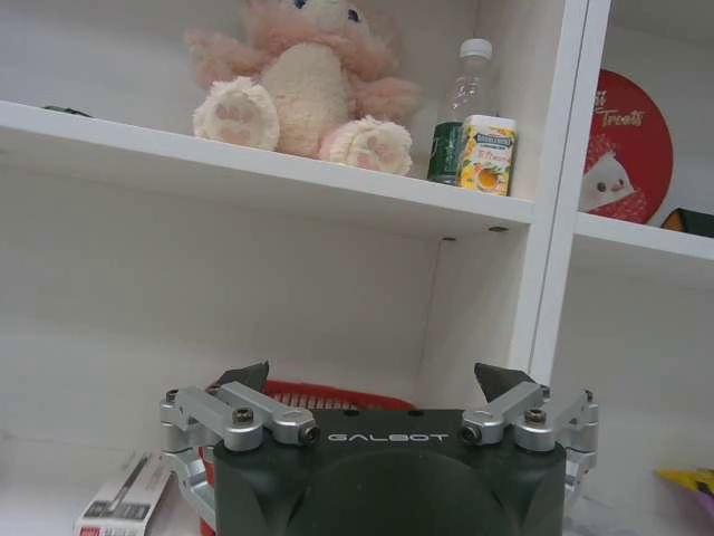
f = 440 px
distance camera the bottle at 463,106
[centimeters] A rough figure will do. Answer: Approx. 44 cm.
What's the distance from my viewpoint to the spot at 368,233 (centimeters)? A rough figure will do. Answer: Approx. 57 cm.
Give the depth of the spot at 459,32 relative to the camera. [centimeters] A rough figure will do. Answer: Approx. 58 cm.
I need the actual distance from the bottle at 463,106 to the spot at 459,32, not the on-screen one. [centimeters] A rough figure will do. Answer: Approx. 21 cm.
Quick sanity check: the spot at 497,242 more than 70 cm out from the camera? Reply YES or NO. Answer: NO.
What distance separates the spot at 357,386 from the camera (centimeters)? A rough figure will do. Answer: Approx. 58 cm.
